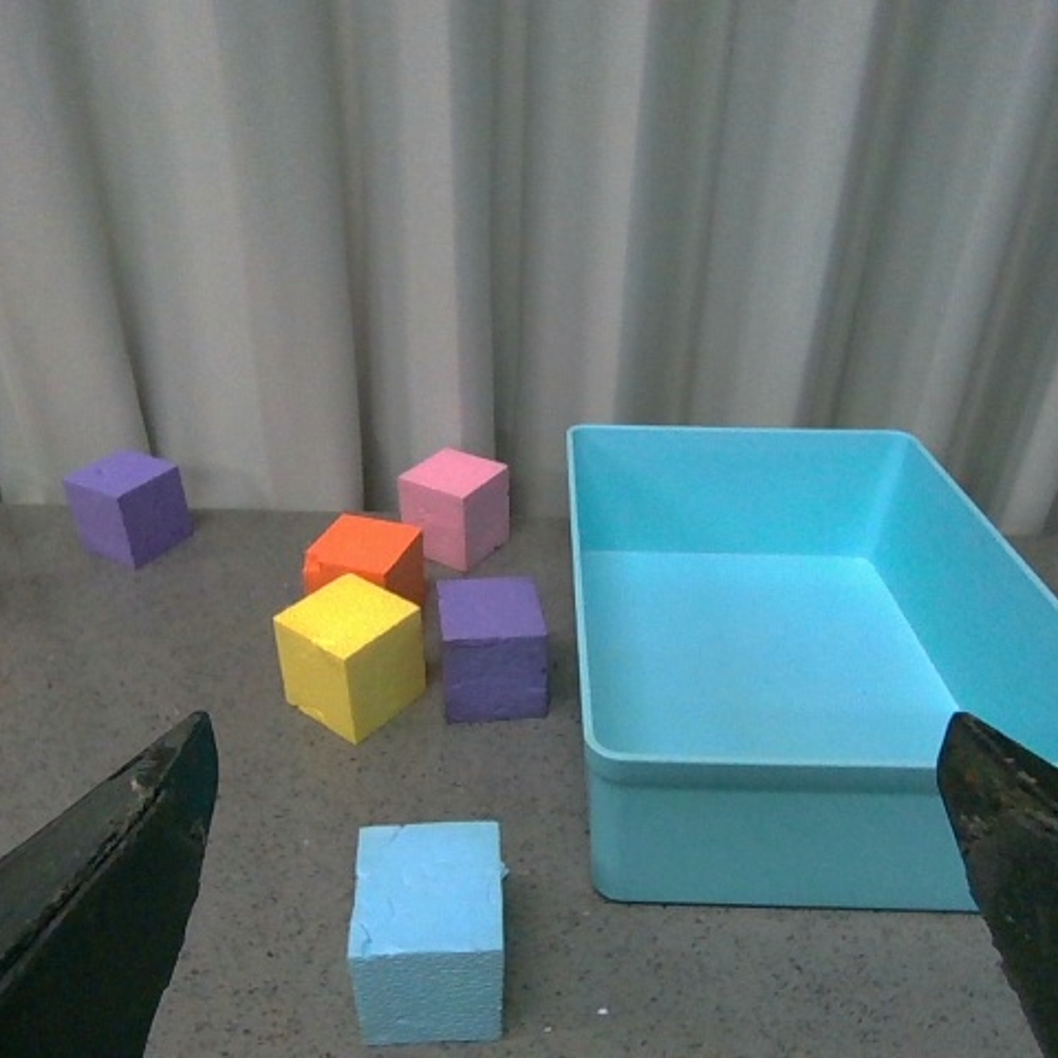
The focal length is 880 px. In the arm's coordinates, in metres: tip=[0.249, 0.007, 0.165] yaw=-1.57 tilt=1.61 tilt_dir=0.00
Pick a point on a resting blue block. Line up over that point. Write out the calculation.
Resting blue block: at (426, 924)
Where the gripper would land: below the picture
Gap right in the picture: about -0.037 m
Gap up in the picture: about 0.142 m
Picture right, in the arm's axes = (cos(yaw), sin(yaw)) = (cos(-1.57), sin(-1.57)) = (0.001, -1.000)
Picture up, in the arm's axes = (-sin(yaw), cos(yaw)) = (1.000, 0.001)
Move = gap right * picture right + gap up * picture up = -0.037 * (0.001, -1.000) + 0.142 * (1.000, 0.001) = (0.142, 0.037) m
New position = tip + move = (0.249, 0.007) + (0.142, 0.037) = (0.391, 0.044) m
Length of the move = sqrt(0.142^2 + 0.037^2) = 0.147 m
Lined up to begin with (within 0.02 m)? 0.147 >= 0.02, so no
